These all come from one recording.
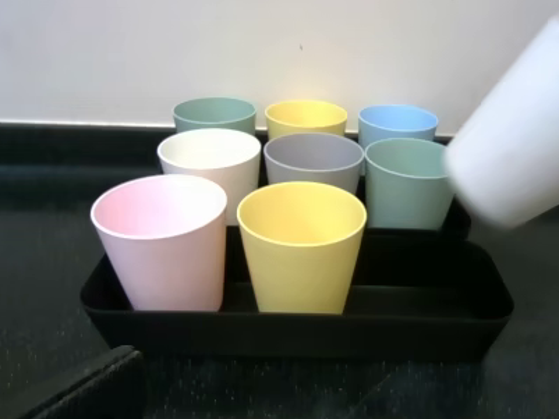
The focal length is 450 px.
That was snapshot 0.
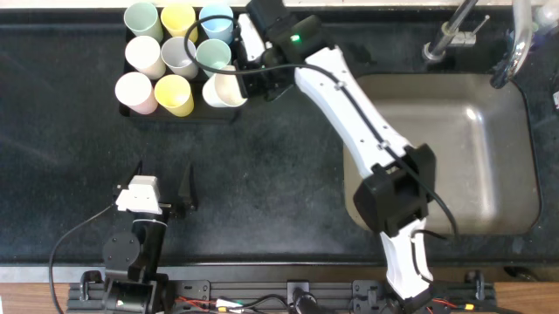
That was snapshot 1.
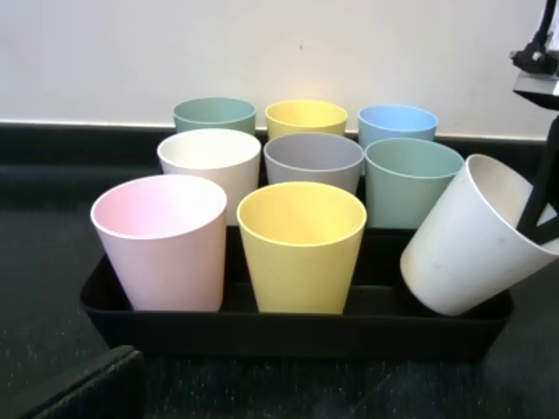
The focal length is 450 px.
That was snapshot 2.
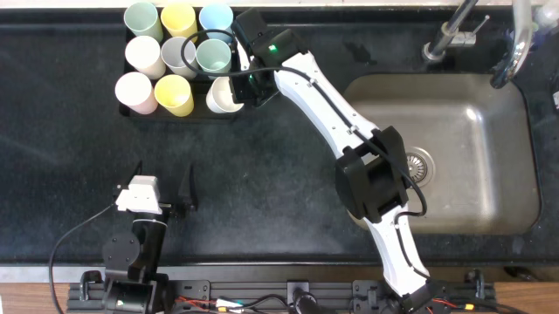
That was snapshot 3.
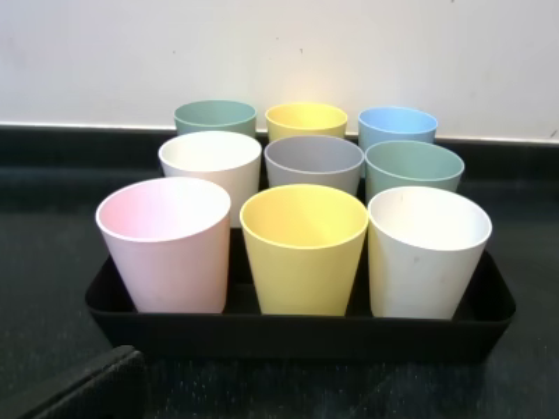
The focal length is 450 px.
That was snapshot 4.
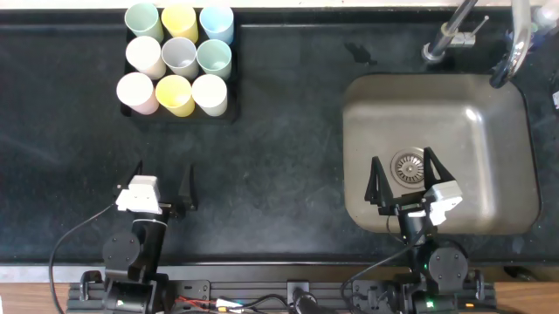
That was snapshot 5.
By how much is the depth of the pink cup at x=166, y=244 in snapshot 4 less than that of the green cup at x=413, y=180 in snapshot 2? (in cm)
7.7 centimetres
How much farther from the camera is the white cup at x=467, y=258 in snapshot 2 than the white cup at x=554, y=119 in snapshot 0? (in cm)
6.8 centimetres
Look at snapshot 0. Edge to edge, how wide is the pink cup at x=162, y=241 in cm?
roughly 6.7 centimetres
